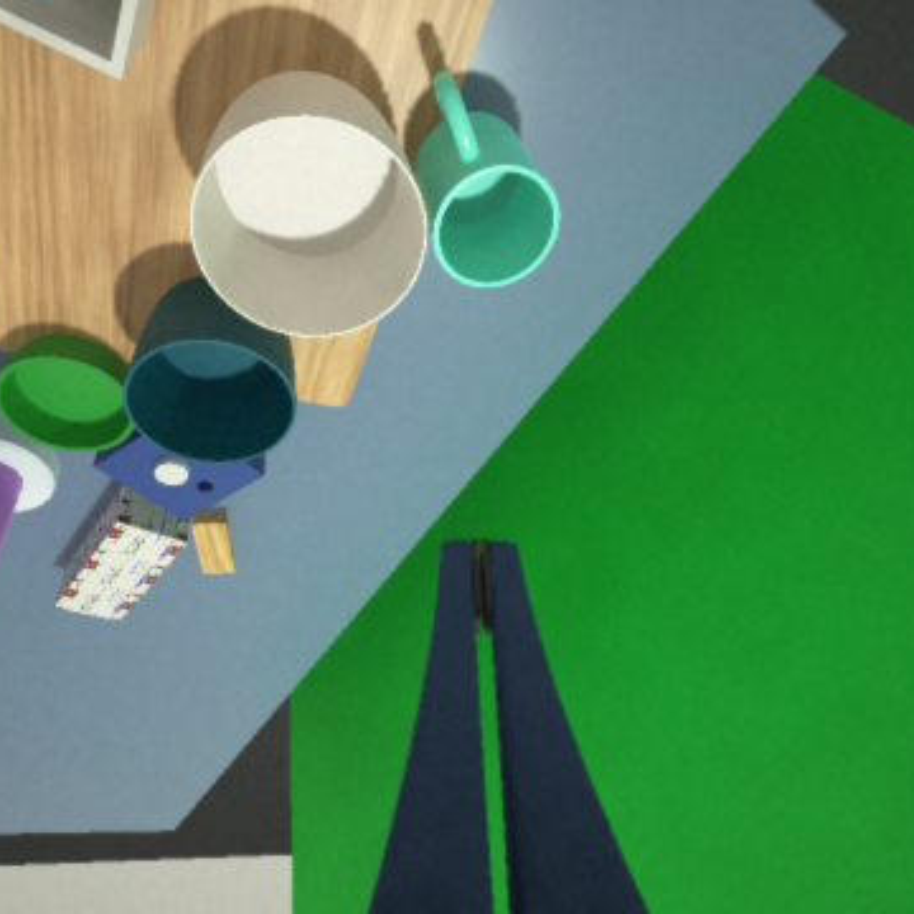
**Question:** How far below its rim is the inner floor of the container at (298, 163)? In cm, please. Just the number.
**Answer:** 8

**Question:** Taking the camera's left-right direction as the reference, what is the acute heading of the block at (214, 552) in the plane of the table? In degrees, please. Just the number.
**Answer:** 81

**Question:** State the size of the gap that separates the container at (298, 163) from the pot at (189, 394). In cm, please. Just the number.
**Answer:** 2

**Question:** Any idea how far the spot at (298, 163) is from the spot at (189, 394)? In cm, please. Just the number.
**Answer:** 18

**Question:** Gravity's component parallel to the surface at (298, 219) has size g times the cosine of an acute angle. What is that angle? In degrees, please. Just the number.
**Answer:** 90

